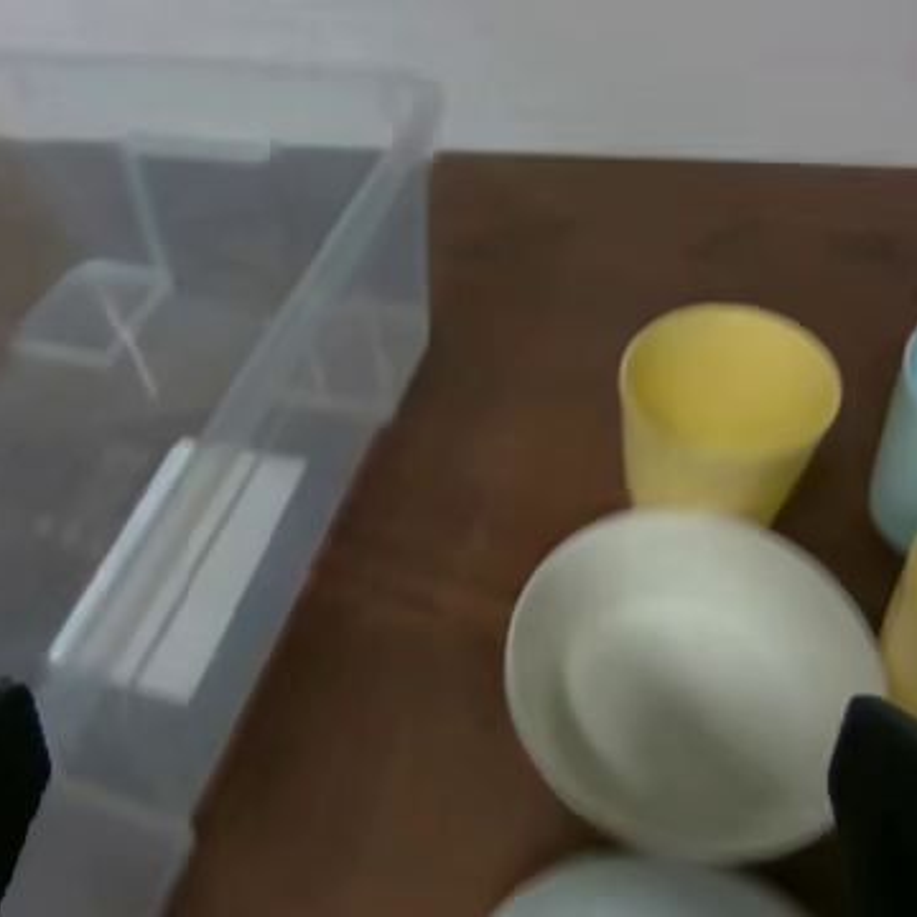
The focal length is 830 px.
the yellow cup located at <729, 378> distance (gripper tips): 10.9in.
the white bowl located at <691, 640> lateral offset from jaws: 4.0in right.
forward distance from fingertips along the tool axis to the white bowl located at <691, 640>: 7.5in.
